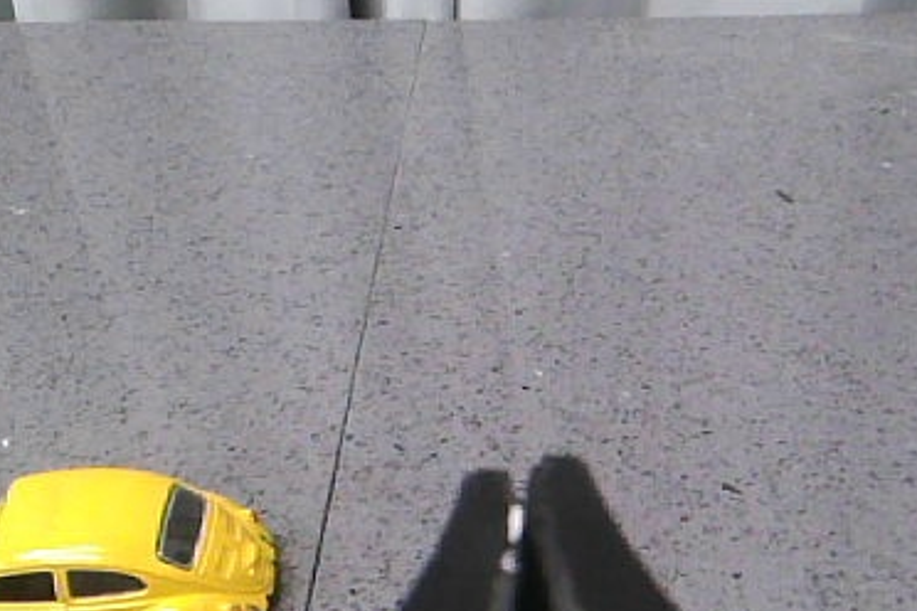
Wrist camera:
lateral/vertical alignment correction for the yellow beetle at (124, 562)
103 millimeters to the left; 118 millimeters down
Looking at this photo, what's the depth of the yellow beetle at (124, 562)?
about 309 millimeters
